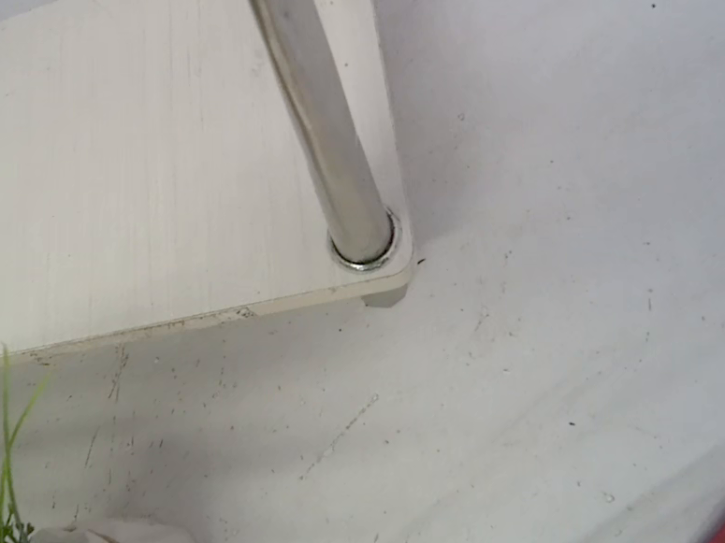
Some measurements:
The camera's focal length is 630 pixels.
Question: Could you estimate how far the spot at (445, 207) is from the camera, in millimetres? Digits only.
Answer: 344

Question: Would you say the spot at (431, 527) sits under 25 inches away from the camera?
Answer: yes

